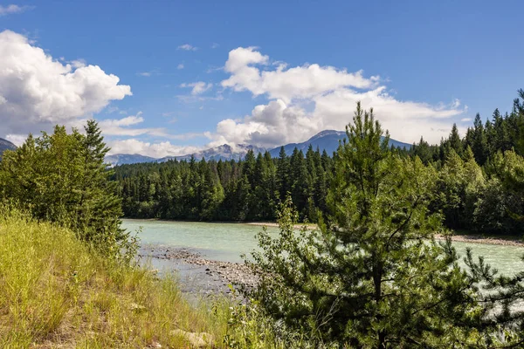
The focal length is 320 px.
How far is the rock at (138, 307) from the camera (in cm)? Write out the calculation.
Edge pixels: (130, 305), (145, 310)
Actual size ≈ 23.9 cm
Size in the image = √((145 - 130)² + (310 - 305)²) = 16 px
Depth = focal length · actual size / size in the image = 320 · 23.9 / 16 = 478.0 cm
